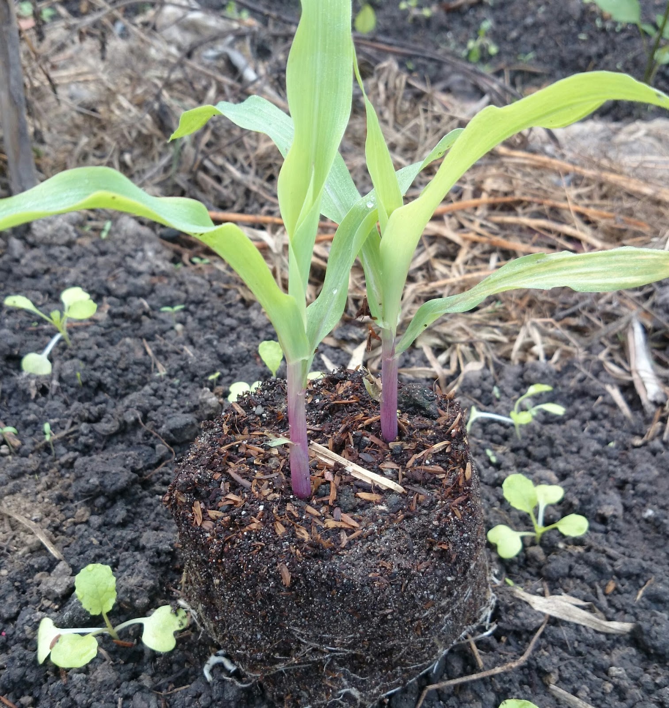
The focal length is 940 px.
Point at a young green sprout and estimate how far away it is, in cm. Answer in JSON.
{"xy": [101, 604], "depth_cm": 26.6}
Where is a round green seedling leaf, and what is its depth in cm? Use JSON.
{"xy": [96, 588], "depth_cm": 26.5}
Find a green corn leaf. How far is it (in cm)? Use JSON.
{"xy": [331, 205], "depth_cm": 26.2}
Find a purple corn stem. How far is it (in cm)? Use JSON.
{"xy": [298, 432], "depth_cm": 24.8}
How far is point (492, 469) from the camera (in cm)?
34.1
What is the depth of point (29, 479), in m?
0.318
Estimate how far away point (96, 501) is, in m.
0.311
